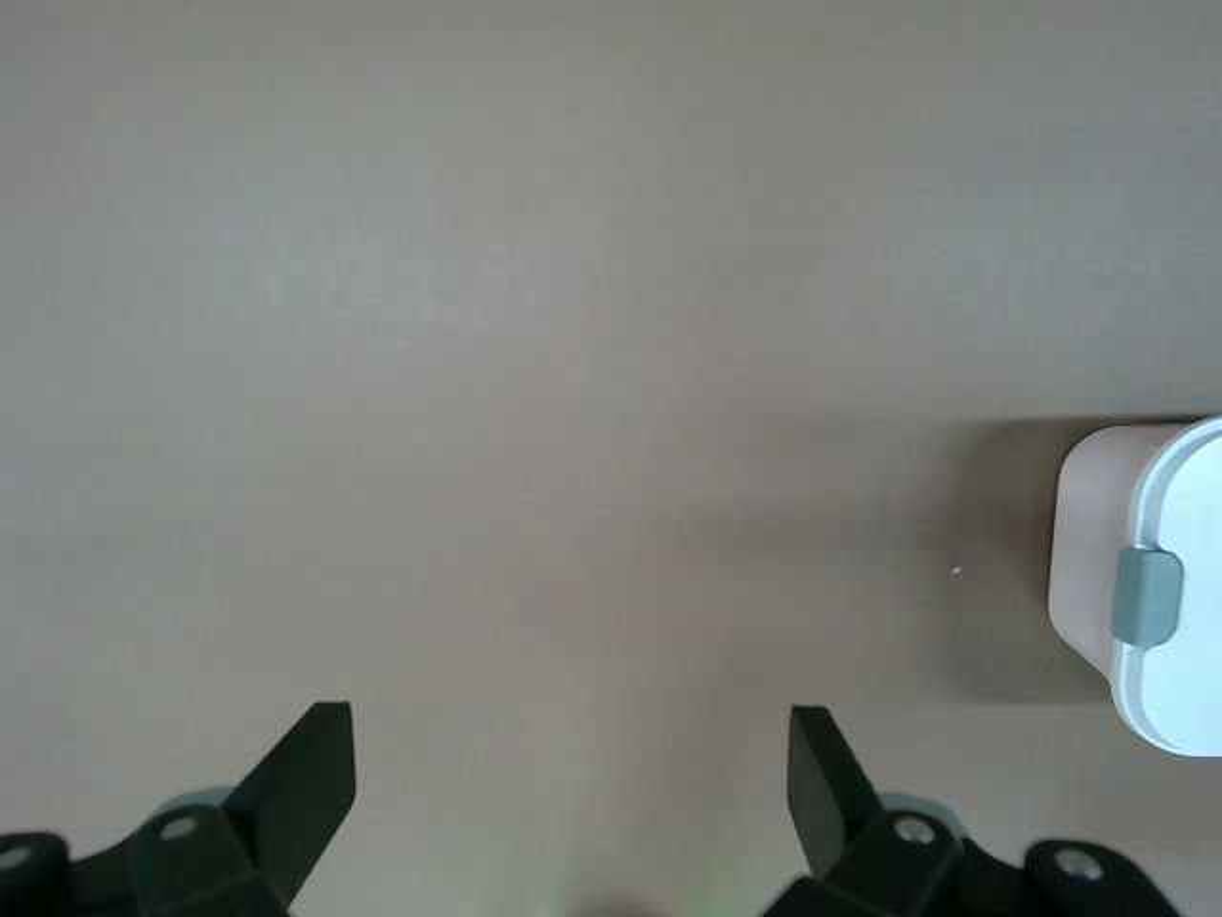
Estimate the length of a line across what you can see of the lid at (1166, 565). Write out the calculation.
Actual size ≈ 21.1 cm
Opposite edges: (1166, 444), (1166, 747)
Apparent size = 747 - 444 = 303 px
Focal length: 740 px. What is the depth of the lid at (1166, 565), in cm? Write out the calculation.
Depth = focal length * actual size / apparent size = 740 * 21.1 / 303 = 51.5 cm
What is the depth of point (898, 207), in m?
0.591
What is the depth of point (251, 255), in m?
0.604
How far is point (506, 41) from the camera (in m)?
0.572
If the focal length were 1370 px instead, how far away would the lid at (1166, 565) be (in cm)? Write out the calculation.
Depth = focal length * actual size / apparent size = 1370 * 21.1 / 303 = 95.4 cm
